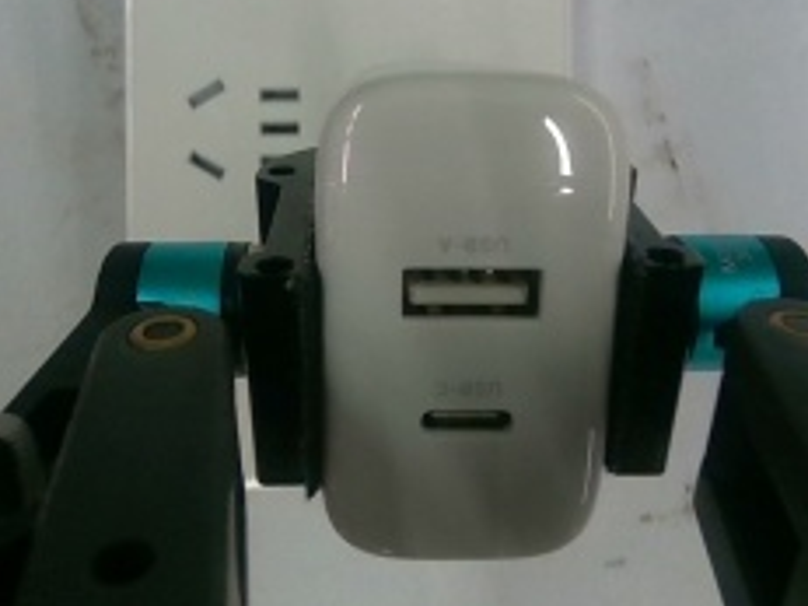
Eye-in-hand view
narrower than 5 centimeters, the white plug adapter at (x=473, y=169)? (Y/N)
Y
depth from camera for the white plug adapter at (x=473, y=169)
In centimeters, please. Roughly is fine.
Roughly 9 centimeters from the viewpoint.
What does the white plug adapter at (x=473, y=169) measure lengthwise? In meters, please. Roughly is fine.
It measures roughly 0.06 meters.
